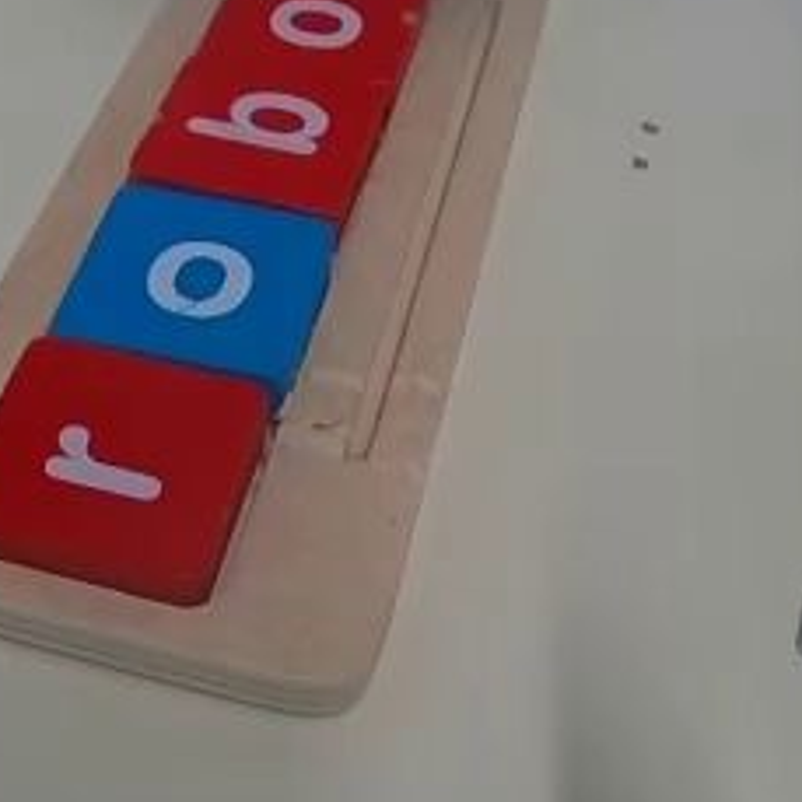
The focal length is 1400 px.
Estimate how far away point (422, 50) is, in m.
0.229
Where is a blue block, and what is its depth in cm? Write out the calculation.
Location: (194, 278)
Edges: (88, 246), (315, 317)
Apparent size = √((315 - 88)² + (317 - 246)²) = 238 px
Real size ≈ 3.2 cm
Depth = focal length · real size / apparent size = 1400 · 3.2 / 238 = 18.8 cm
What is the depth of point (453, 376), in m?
0.192
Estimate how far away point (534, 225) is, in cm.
21.2
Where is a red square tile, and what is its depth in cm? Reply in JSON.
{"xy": [106, 471], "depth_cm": 16.1}
